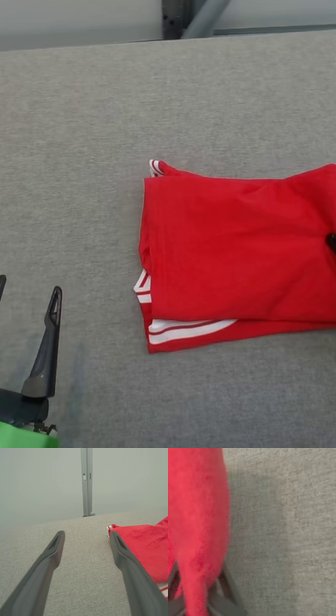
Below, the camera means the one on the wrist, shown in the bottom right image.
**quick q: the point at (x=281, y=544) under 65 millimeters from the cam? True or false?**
False.

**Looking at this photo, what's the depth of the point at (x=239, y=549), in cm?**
Roughly 14.6 centimeters.

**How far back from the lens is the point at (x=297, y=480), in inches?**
I'd say 5.9 inches.

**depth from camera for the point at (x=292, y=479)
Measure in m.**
0.152 meters, roughly.

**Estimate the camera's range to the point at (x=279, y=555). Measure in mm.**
137 millimeters from the camera.

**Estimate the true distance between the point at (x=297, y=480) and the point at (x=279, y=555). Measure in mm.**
The distance is about 40 millimeters.

